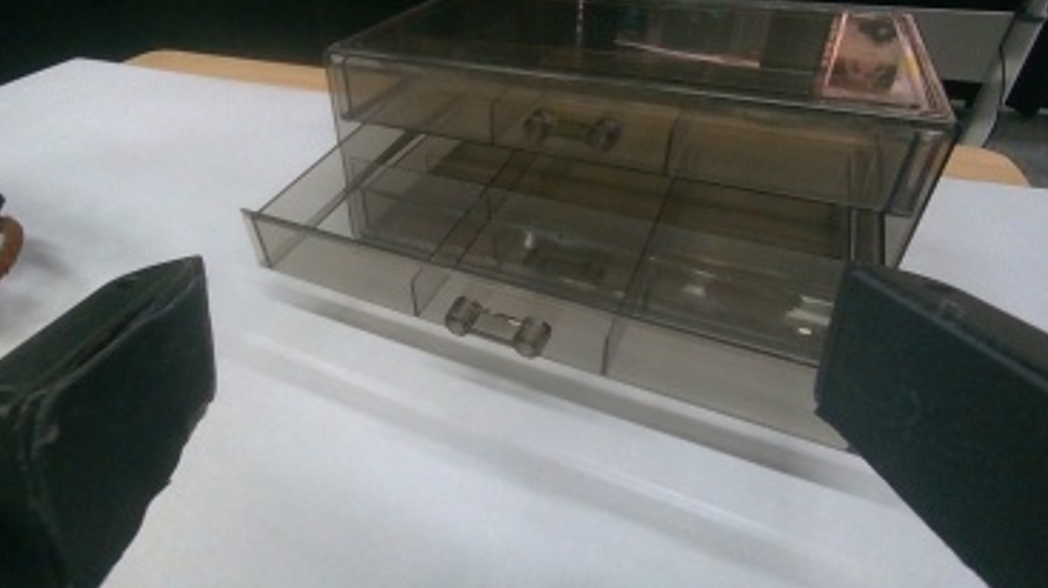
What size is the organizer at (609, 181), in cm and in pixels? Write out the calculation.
Actual size ≈ 23.2 cm
Opposite edges: (330, 76), (907, 241)
Size in pixels = √((907 - 330)² + (241 - 76)²) = 600 px
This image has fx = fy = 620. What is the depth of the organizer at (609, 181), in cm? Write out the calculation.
Distance from the camera = focal length × actual size / size in pixels = 620 × 23.2 / 600 = 24.0 cm
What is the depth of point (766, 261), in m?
0.230
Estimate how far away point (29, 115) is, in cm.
51.7
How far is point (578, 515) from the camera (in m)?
0.200
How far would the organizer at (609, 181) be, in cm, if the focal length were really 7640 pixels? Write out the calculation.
Distance from the camera = focal length × actual size / size in pixels = 7640 × 23.2 / 600 = 295.4 cm
